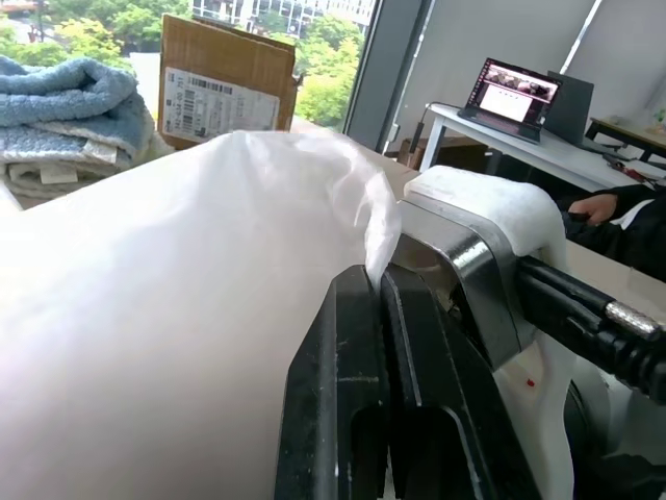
From the lens, the surface at x=476, y=386 is about 6.0 cm away.
Measured from the camera, the surface at x=441, y=208 is 11.6 cm away.
The photo places the surface at x=245, y=59 at a depth of 38.2 cm.
The distance from the camera to the surface at x=549, y=310 is 10.5 cm.
A string stretched from the surface at x=476, y=386 to the surface at x=549, y=310 would measure 5.6 cm.
The scene depth at the surface at x=430, y=220 is 11.1 cm.
Seen from the camera, the surface at x=163, y=92 lies at a depth of 39.4 cm.
